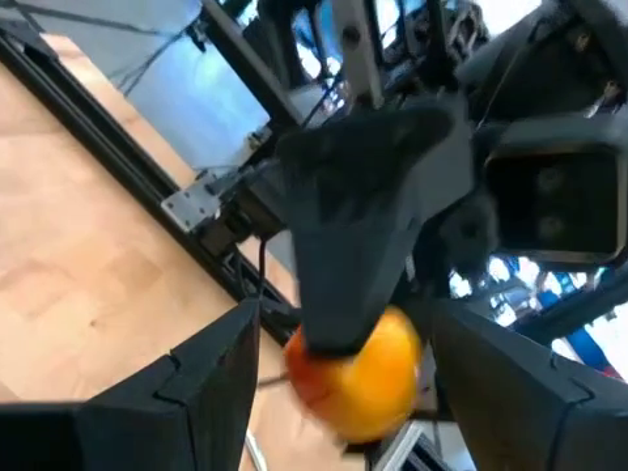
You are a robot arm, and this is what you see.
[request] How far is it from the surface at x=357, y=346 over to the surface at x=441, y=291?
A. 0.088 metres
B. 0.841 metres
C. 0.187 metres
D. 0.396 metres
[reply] A.
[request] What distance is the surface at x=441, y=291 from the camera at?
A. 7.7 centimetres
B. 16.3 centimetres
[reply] B.
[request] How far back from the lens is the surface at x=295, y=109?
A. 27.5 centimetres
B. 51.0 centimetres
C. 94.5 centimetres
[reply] C.
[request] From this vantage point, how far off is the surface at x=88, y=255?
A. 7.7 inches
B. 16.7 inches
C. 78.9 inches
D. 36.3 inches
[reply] B.
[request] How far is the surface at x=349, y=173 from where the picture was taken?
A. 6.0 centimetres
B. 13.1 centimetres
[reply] B.
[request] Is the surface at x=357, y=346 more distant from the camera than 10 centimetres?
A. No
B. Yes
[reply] A.
